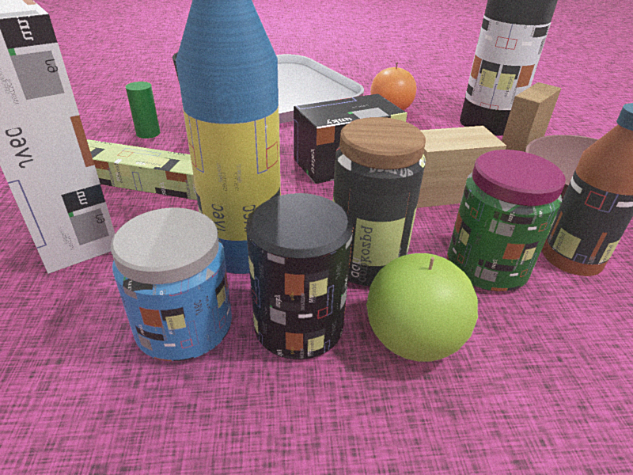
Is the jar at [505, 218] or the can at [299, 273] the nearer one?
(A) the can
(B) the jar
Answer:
A
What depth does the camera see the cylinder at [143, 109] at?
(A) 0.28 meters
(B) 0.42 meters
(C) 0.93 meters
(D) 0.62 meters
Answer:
D
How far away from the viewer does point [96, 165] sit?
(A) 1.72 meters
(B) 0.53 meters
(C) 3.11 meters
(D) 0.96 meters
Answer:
B
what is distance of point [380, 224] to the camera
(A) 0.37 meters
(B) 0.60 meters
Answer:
A
